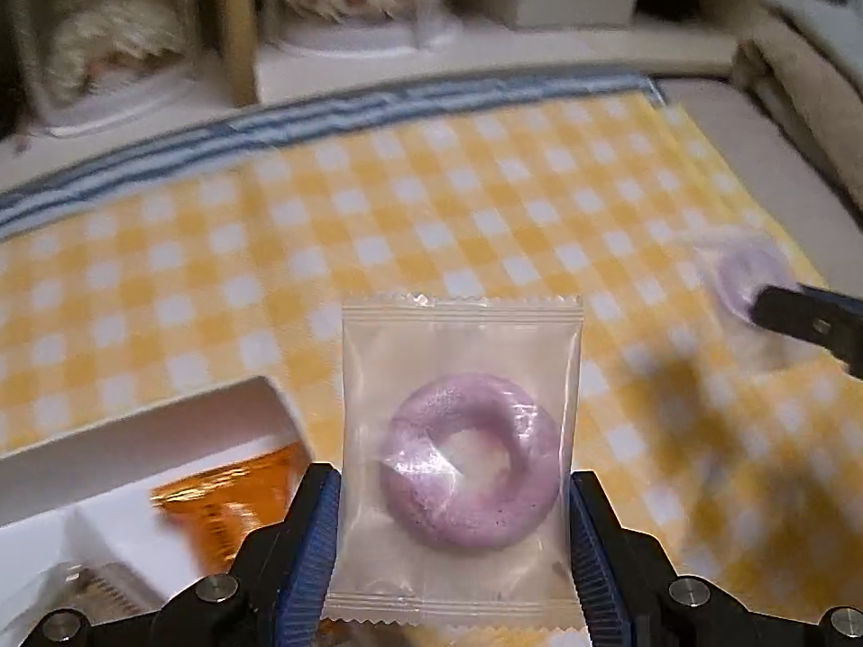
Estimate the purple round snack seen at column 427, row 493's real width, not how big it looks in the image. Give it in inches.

1.5 in.

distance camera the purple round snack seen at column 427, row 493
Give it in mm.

111 mm.

